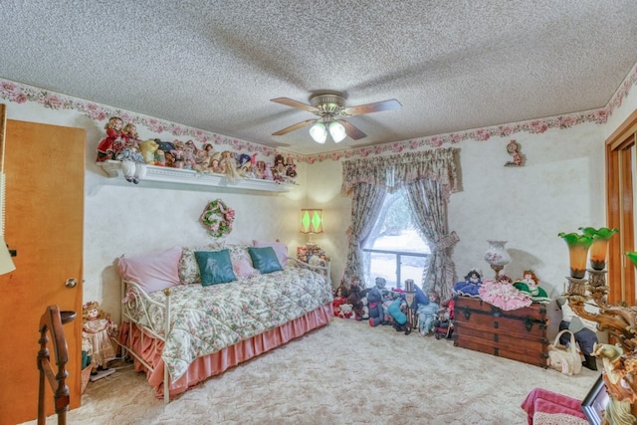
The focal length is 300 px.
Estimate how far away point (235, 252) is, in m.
3.87
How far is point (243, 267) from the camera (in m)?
3.69
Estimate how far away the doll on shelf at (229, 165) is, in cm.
376.6
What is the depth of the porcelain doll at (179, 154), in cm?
335.0
